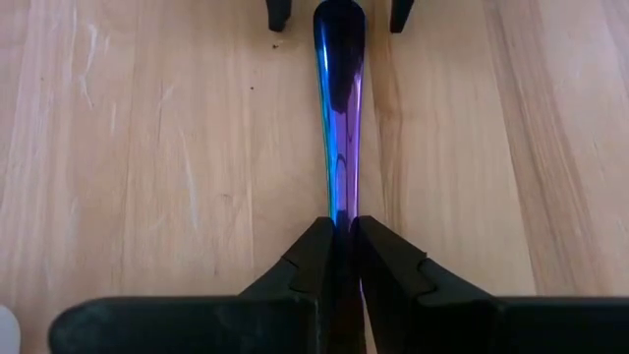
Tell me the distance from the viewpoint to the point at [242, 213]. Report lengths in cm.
10.9 cm
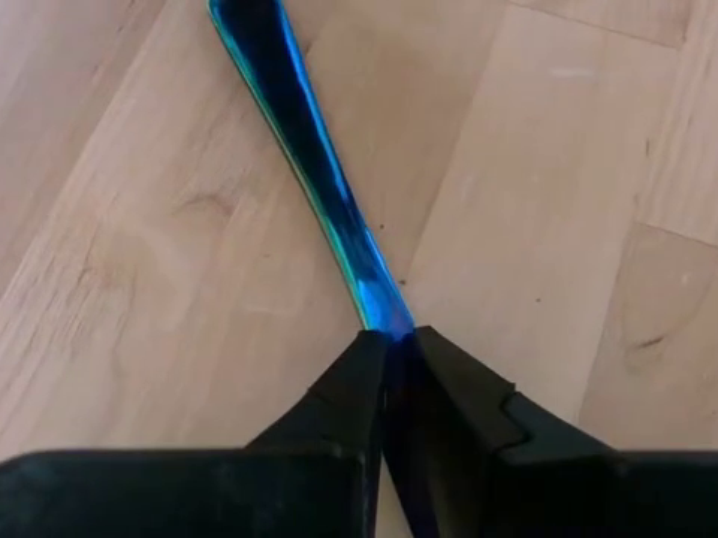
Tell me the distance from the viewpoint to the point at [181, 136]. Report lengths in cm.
12.4 cm
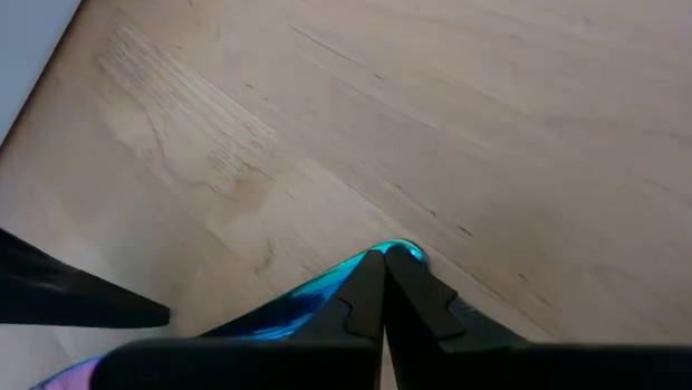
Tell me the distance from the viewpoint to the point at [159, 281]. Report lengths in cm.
11.7 cm
